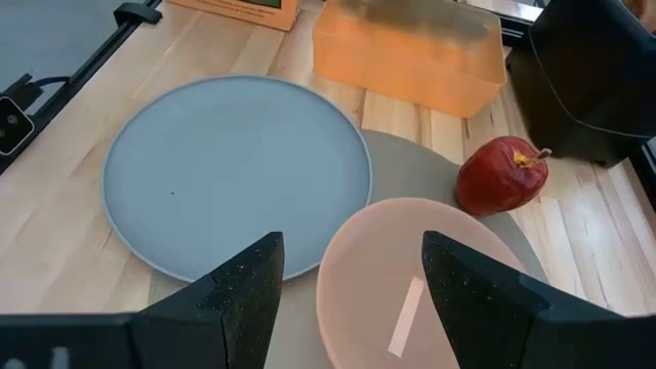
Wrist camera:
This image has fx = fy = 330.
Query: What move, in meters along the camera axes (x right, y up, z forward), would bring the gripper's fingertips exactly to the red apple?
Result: (0.159, 0.032, 0.203)
